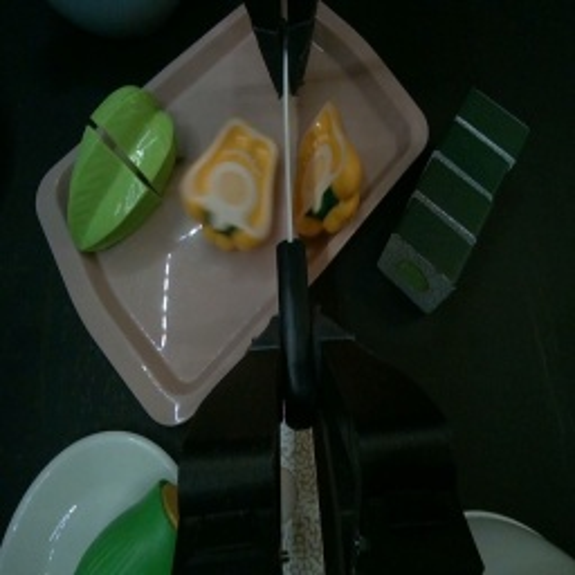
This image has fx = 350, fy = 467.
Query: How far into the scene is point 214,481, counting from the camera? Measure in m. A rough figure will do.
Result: 0.07
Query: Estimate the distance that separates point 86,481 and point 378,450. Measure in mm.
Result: 173
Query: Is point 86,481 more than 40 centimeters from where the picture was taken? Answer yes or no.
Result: no
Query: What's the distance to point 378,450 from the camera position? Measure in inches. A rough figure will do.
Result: 3
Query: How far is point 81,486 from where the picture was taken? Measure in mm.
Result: 181
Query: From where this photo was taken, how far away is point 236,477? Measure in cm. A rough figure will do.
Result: 7
